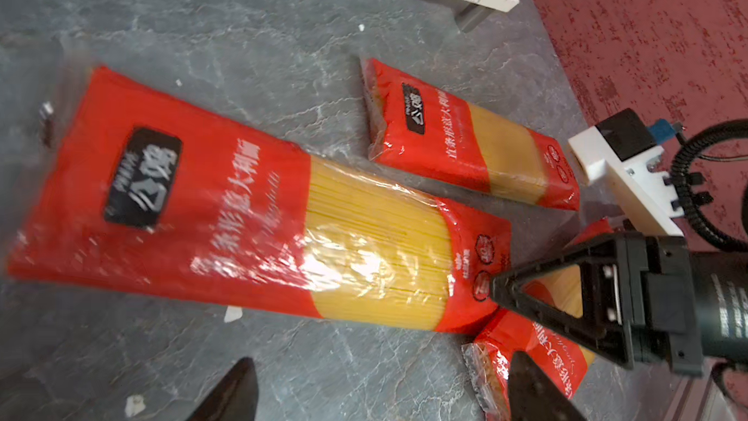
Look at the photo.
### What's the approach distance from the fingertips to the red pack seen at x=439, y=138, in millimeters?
212 millimeters.

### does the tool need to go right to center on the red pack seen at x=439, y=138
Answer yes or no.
Yes.

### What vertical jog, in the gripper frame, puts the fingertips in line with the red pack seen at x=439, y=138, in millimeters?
Down 27 millimeters.

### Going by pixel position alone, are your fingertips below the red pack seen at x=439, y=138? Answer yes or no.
Yes.

